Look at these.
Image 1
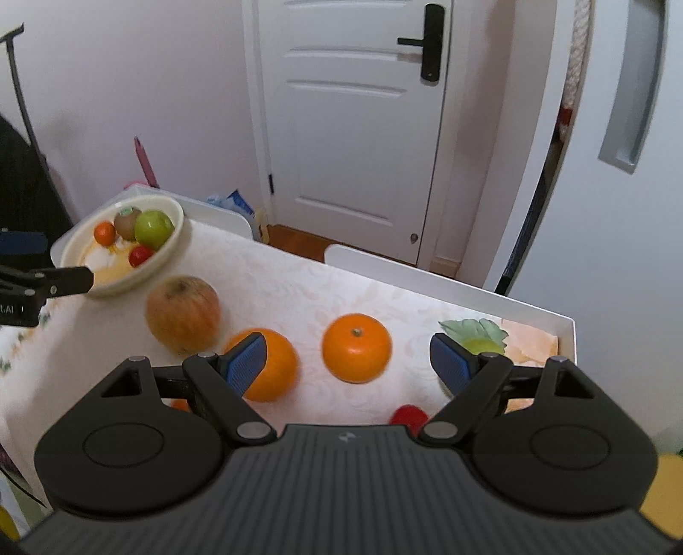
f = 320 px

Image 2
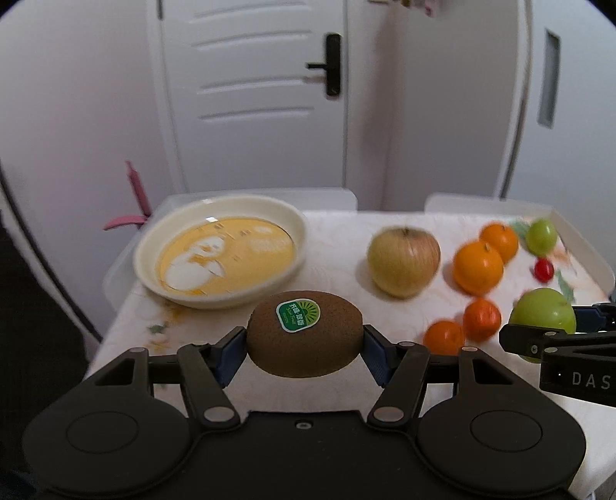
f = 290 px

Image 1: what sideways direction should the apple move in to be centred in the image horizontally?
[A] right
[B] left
[A] right
